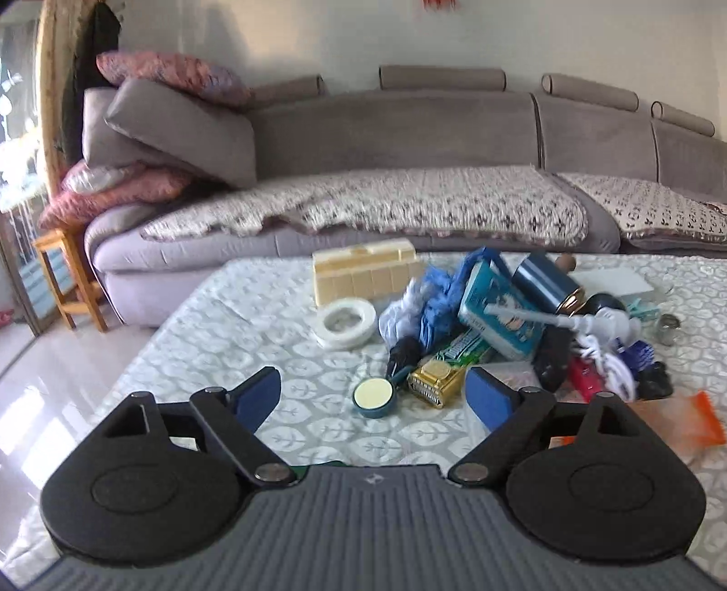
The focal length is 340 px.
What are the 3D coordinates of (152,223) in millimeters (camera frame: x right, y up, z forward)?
(-708, 217, 907)

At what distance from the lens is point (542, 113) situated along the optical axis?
1.256m

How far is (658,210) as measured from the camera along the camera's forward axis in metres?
0.759

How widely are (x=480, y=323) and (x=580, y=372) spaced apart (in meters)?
0.084

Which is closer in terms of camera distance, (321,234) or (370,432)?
(370,432)

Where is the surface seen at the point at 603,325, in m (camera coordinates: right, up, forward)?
(0.167, -0.025, 0.204)

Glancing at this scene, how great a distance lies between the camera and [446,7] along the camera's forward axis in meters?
1.134

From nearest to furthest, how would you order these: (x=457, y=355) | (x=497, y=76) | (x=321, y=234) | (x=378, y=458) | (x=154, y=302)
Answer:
(x=378, y=458) → (x=457, y=355) → (x=321, y=234) → (x=154, y=302) → (x=497, y=76)

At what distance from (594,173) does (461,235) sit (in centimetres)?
112.1

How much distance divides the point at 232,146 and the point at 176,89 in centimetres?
35.0

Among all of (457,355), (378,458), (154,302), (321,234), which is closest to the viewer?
(378,458)

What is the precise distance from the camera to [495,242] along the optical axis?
29.84 inches

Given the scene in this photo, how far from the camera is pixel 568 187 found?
969mm

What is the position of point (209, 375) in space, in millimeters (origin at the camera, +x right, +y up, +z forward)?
(-130, -67, 242)

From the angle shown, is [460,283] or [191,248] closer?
[460,283]

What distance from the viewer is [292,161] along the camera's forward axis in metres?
1.421

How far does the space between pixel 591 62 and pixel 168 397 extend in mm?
2016

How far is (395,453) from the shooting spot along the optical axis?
179 millimetres

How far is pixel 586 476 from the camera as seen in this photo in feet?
0.165

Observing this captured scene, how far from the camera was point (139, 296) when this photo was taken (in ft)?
2.976

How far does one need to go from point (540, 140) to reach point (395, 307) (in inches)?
57.36

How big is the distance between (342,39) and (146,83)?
89.0 centimetres

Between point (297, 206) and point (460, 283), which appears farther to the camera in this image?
point (297, 206)
